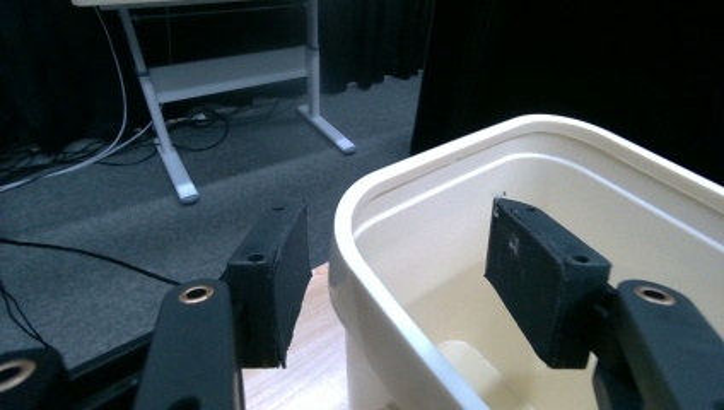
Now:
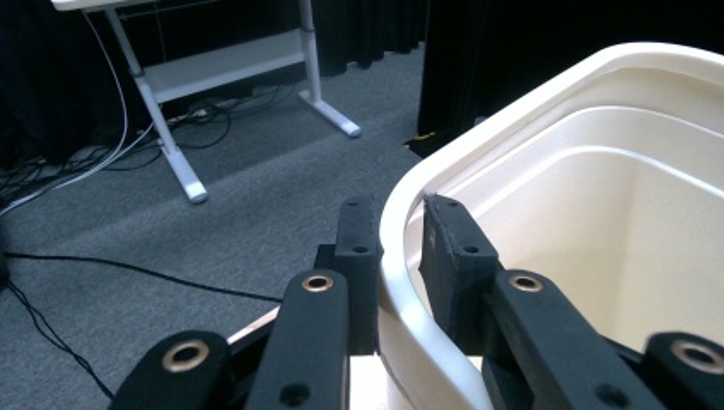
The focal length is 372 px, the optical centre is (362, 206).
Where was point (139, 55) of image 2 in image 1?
[146, 55]
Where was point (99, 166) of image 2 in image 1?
[93, 159]
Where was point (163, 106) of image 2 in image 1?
[163, 107]
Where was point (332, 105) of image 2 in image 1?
[329, 121]
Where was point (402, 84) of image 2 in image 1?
[398, 108]
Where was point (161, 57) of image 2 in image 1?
[167, 59]
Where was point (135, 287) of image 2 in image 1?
[116, 281]
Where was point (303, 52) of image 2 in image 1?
[305, 68]
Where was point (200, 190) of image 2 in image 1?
[192, 191]
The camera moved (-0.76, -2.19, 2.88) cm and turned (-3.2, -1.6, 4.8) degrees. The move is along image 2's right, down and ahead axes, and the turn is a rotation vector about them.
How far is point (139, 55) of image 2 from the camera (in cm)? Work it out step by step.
Same point in image 1: (146, 55)
Lens distortion: small
Without the rotation = (146, 55) rotated by (3.2, 1.6, -4.8) degrees = (142, 51)
Shift in y = 51 - 55 = -4 px, too small to triangulate
Estimated depth: about 153.7 cm
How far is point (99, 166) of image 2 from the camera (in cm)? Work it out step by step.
Same point in image 1: (93, 159)
Lens distortion: small
Without the rotation = (93, 159) rotated by (3.2, 1.6, -4.8) degrees = (103, 161)
Shift in y = 161 - 166 = -5 px, too small to triangulate
Estimated depth: about 157.5 cm
